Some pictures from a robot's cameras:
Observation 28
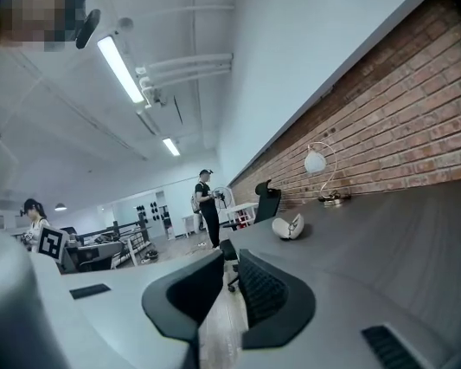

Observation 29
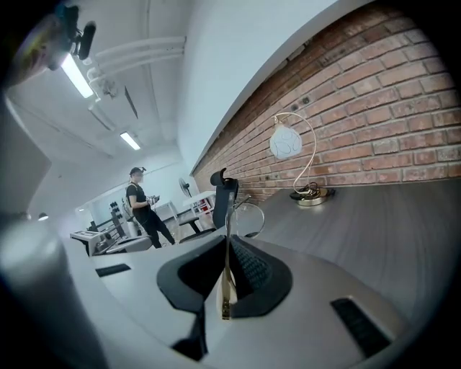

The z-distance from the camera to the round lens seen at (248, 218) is 0.542 metres.
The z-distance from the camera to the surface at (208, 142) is 1.324 metres.
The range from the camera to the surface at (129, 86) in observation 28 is 1.372 metres.
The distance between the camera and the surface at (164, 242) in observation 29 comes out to 2.291 metres.
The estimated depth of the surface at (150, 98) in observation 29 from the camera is 1.766 metres.
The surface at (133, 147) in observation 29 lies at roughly 2.827 metres from the camera.
